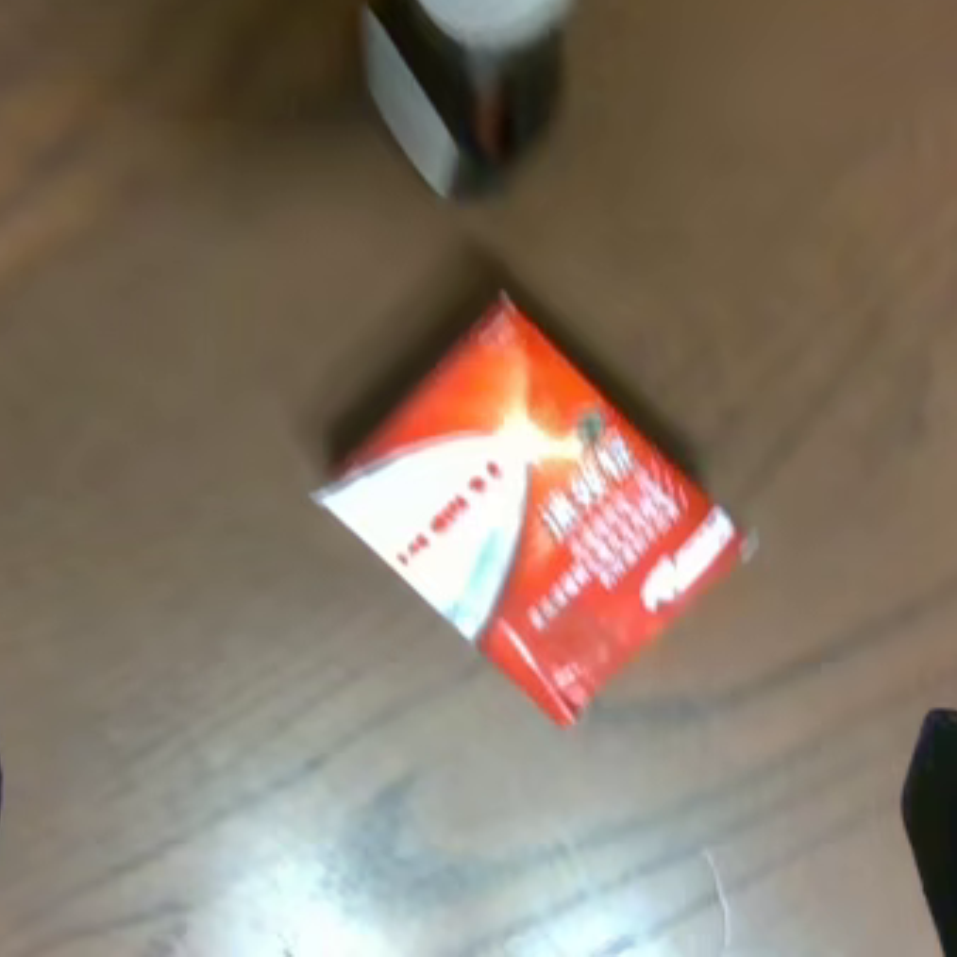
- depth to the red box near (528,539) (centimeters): 23
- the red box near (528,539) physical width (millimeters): 86
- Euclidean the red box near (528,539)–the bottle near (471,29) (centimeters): 12
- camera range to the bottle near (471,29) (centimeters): 16
